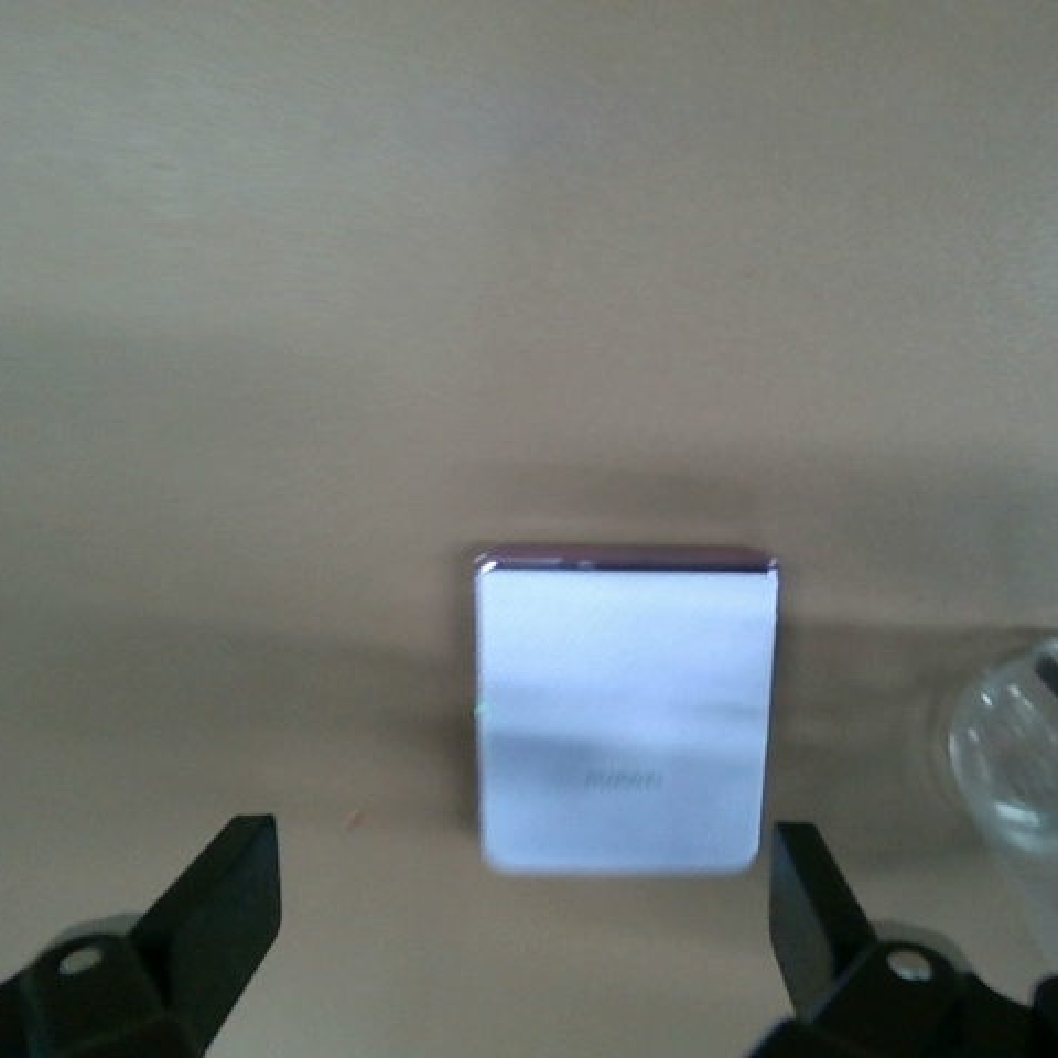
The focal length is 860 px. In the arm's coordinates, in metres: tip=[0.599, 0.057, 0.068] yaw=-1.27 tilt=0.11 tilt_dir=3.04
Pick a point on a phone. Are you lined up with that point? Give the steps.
Phone: at (622, 710)
Spot straight below the gripper: (554, 718)
Offset right in the picture ≈ 0.017 m
Offset up in the picture ≈ 0.002 m
Picture right, in the arm's axes = (cos(yaw), sin(yaw)) = (cos(-1.27), sin(-1.27)) = (0.296, -0.955)
Picture up, in the arm's axes = (-sin(yaw), cos(yaw)) = (0.955, 0.296)
Move = offset right × picture right + offset up × picture up = 0.017 × (0.296, -0.955) + 0.002 × (0.955, 0.296) = (0.007, -0.016) m
Goal = tip + move = (0.599, 0.057) + (0.007, -0.016) = (0.606, 0.041) m
Length of the move = √(0.007² + (-0.016)²) = 0.017 m
Lined up (within 0.02 m)? 0.017 < 0.02, so yes
